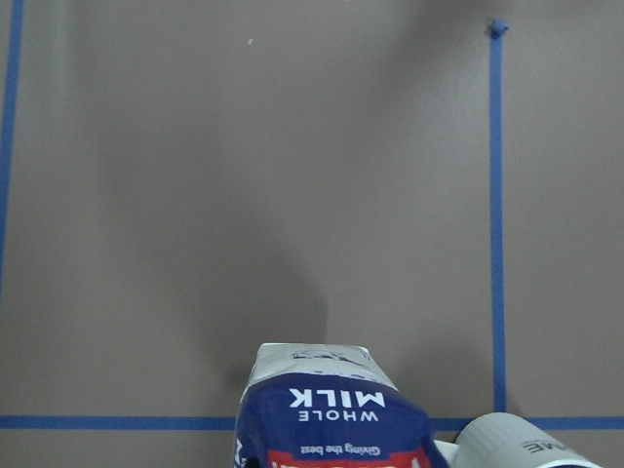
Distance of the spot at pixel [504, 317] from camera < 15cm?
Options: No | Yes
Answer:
No
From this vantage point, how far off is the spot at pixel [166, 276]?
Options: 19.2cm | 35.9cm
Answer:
35.9cm
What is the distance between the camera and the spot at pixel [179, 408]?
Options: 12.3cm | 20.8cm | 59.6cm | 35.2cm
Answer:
35.2cm
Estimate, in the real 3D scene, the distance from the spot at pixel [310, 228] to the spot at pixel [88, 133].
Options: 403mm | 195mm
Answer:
195mm
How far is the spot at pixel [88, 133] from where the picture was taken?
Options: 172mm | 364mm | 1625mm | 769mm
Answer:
364mm
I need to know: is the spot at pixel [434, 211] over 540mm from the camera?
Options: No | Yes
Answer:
No
